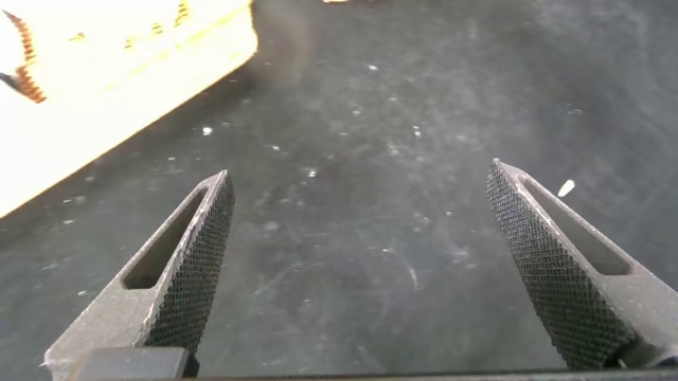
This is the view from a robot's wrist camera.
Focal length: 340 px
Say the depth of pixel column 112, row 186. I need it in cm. About 25.1 centimetres.
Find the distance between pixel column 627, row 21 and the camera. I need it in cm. About 38.5 centimetres.
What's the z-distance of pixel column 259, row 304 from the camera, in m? About 0.244 metres.
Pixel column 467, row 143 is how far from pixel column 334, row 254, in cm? About 15.9 centimetres.
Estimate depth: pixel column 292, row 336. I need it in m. About 0.241 metres.
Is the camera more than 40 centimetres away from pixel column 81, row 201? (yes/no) No.
